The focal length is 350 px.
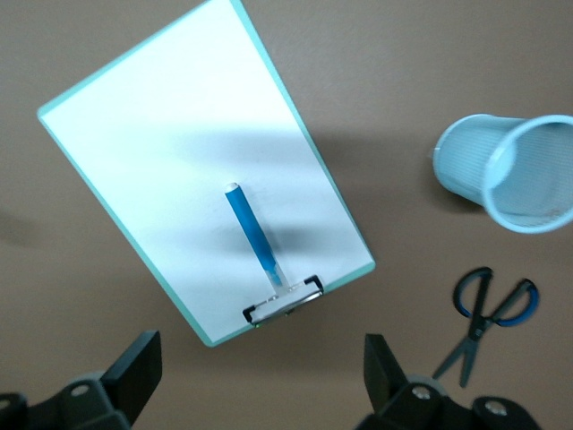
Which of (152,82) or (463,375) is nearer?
(152,82)

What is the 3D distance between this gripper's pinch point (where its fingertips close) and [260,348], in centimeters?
27.3

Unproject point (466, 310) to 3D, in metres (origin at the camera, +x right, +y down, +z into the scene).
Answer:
(0.206, 0.109, 0.400)

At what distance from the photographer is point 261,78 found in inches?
12.78

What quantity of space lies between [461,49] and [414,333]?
31.0 centimetres

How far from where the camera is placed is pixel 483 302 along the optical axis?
0.395 m

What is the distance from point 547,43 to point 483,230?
7.34 inches

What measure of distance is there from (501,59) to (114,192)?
15.79 inches

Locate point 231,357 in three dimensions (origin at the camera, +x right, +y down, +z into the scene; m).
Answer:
(-0.070, 0.172, 0.421)

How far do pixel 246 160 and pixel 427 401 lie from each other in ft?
0.928

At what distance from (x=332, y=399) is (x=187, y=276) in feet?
0.805

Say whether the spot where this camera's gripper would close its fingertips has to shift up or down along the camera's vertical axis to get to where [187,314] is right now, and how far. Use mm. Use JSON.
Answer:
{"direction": "down", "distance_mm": 54}

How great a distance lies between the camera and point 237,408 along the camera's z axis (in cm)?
44.5

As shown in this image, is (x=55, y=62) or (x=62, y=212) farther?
(x=62, y=212)

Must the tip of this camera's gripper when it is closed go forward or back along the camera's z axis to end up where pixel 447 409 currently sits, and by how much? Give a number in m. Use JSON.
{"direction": "back", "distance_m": 0.063}

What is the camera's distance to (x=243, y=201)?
348 millimetres

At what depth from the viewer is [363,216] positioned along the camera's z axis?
1.207 ft

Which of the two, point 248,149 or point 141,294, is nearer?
point 248,149

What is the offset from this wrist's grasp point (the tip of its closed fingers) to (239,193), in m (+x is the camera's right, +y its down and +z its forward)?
(-0.038, -0.082, 0.182)

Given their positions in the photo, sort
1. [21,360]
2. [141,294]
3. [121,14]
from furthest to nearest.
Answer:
[21,360], [141,294], [121,14]

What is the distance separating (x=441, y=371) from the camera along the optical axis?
428 mm

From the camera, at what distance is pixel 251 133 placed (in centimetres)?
33.9

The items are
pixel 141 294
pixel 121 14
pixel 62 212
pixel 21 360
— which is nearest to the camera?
pixel 121 14

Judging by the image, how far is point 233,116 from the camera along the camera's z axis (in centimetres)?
33.5

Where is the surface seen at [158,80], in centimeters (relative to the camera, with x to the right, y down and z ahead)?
(-12.3, -12.8, 32.4)

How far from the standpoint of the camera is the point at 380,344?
136mm

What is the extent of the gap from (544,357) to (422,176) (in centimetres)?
29.0
